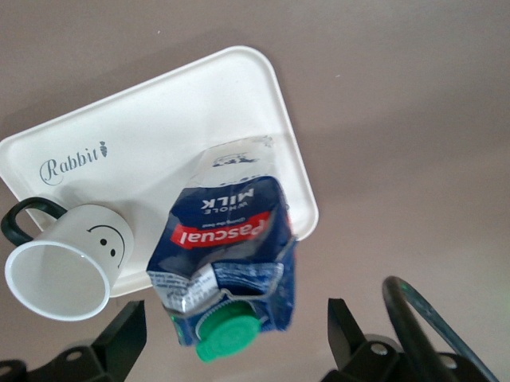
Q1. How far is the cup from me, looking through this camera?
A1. 315 mm.

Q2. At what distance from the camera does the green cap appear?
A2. 140 mm.

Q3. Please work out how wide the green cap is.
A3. 32 mm.

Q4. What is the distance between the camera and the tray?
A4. 322 mm.

